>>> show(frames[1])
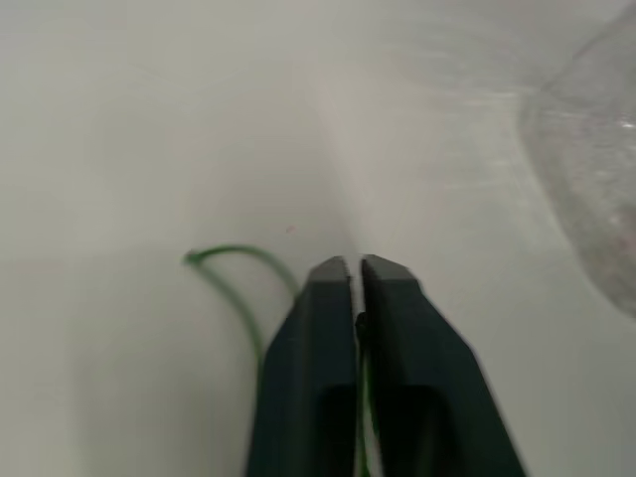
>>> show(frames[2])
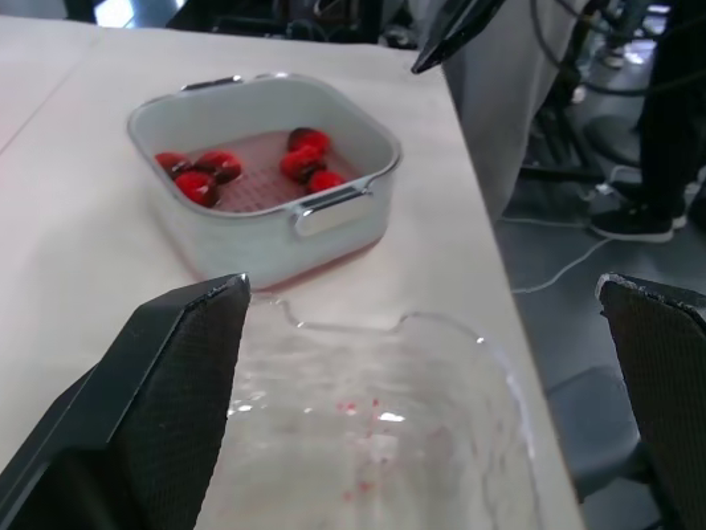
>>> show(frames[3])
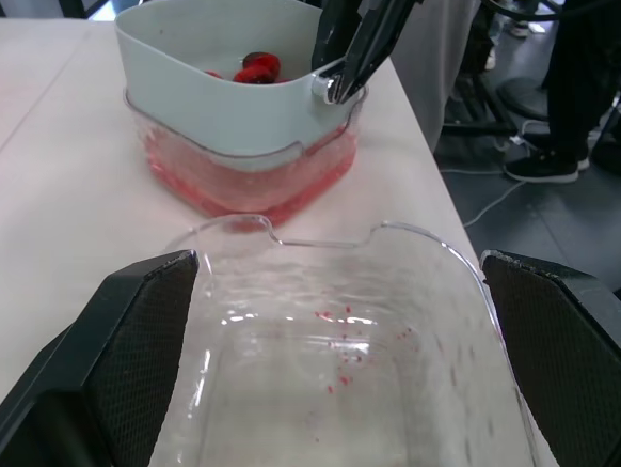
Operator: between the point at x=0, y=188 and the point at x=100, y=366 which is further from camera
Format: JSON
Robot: {"answer": "point at x=0, y=188"}
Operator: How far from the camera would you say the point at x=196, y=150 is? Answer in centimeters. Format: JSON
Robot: {"answer_cm": 27.7}
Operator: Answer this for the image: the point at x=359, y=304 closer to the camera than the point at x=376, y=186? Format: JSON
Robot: {"answer": true}
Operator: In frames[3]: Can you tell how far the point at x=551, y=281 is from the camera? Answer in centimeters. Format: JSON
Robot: {"answer_cm": 7.6}
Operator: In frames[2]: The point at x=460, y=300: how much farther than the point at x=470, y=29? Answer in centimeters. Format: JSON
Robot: {"answer_cm": 8.8}
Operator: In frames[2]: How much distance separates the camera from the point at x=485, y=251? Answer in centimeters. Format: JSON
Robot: {"answer_cm": 40.3}
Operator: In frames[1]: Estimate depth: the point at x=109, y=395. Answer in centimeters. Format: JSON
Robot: {"answer_cm": 9.8}
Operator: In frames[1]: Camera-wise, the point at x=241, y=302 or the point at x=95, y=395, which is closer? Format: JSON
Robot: {"answer": "point at x=95, y=395"}
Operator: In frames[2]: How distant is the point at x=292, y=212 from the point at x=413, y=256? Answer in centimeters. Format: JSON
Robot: {"answer_cm": 12.5}
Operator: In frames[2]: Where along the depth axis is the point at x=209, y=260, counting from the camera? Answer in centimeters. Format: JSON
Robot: {"answer_cm": 32.3}
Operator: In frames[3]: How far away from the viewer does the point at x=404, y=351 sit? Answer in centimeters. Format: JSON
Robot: {"answer_cm": 25.7}
